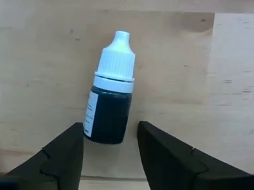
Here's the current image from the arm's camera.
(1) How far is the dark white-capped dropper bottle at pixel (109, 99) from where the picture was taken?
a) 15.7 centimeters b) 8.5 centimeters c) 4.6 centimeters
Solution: b) 8.5 centimeters
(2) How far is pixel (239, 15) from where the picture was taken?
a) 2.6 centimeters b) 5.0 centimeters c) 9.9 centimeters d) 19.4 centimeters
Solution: c) 9.9 centimeters
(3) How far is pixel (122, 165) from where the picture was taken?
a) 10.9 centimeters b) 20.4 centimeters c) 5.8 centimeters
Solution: a) 10.9 centimeters
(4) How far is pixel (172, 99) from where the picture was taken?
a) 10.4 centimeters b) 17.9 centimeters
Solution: a) 10.4 centimeters
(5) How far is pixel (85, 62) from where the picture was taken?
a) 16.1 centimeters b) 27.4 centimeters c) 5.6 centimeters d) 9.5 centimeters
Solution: d) 9.5 centimeters
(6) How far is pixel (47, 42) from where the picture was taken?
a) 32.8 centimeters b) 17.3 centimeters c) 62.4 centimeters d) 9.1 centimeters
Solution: d) 9.1 centimeters
